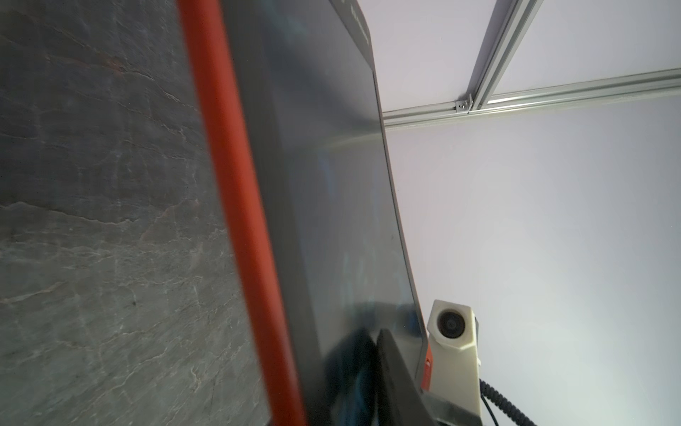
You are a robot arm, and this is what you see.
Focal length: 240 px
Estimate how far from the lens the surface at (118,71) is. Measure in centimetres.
16.5 cm
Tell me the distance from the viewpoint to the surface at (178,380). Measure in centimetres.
19.7 cm
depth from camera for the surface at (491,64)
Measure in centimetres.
45.7 cm
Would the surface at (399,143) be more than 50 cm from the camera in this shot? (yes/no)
yes
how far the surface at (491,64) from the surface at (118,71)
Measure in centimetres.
55.4 cm
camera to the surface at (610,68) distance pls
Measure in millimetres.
503 mm
